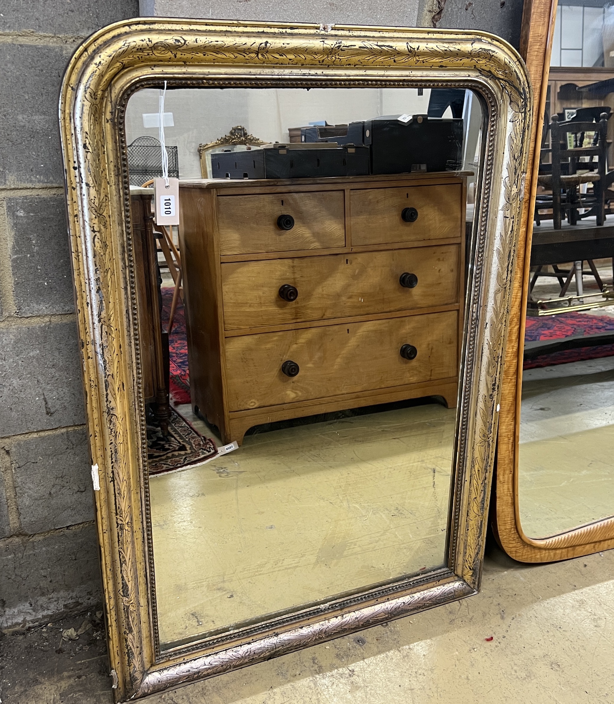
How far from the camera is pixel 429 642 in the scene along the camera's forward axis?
4.86 ft

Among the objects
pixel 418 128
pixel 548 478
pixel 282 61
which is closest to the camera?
pixel 282 61

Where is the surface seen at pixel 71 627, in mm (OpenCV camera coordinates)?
(-532, 624, 1514)

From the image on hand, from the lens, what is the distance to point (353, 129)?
1.34 m

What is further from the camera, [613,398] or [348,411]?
[613,398]

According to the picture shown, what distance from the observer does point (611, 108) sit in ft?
5.20

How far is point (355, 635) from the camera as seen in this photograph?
1.51 metres

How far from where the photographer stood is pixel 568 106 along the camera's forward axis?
4.98 feet

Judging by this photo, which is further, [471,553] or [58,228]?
[471,553]

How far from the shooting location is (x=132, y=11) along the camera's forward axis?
1.29 meters

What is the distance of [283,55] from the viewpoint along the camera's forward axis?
1178mm

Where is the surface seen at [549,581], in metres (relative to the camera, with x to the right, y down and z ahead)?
(0.61, 0.58, 1.69)

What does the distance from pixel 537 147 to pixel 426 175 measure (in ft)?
0.83

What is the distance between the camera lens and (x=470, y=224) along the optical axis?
145 cm

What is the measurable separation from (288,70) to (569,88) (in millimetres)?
718

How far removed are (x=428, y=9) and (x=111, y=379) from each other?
1056 mm

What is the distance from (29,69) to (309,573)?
120cm

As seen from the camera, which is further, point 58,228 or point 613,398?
point 613,398

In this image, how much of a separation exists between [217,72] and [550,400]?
130 cm

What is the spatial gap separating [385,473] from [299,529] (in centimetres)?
24

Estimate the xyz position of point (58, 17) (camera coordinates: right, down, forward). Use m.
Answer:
(-0.46, -0.62, 1.25)

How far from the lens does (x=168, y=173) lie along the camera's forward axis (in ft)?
3.98

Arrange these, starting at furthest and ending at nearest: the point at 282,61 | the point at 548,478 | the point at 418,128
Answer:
1. the point at 548,478
2. the point at 418,128
3. the point at 282,61
